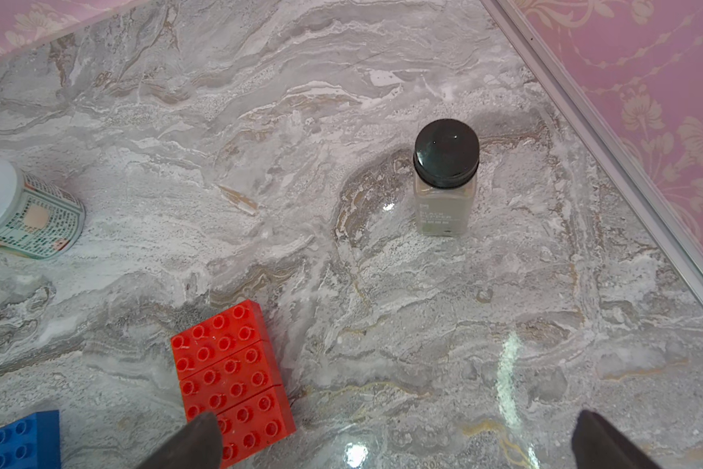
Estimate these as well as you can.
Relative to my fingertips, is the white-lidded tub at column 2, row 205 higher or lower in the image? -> higher
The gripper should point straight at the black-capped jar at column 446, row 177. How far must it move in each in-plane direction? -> right 31 mm / up 11 mm
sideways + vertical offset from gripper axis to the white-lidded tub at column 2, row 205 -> left 314 mm / down 28 mm
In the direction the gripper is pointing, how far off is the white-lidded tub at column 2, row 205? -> 201 mm
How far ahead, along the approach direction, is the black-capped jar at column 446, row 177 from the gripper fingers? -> 155 mm
